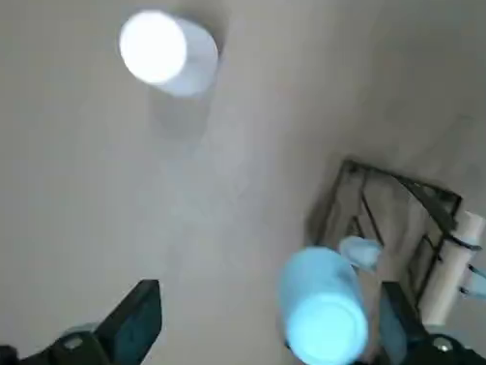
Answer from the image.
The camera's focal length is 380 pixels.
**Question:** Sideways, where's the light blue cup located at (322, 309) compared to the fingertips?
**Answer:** Close to 0.9 inches right.

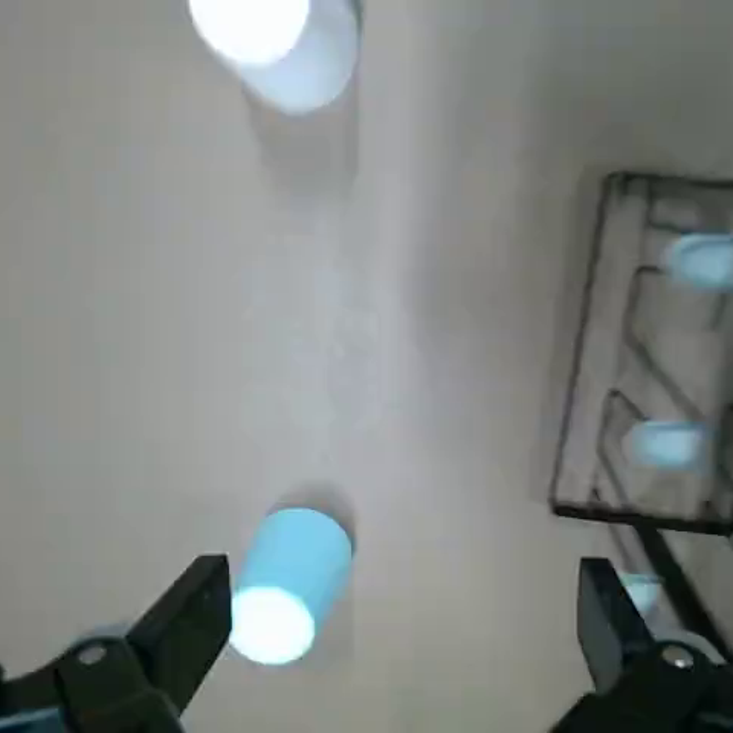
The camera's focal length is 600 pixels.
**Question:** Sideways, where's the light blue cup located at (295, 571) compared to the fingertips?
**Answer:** Close to 3.3 inches left.

